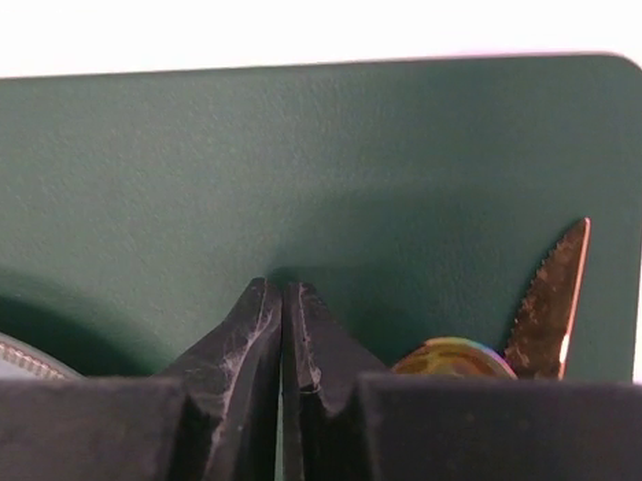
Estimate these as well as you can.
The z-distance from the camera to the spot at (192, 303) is 0.161 metres.
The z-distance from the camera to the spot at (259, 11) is 0.146 metres.
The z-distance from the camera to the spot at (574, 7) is 0.143 metres.
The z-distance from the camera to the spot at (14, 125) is 0.153 metres.
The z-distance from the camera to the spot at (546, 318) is 0.155 metres.
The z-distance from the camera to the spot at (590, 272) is 0.155 metres.
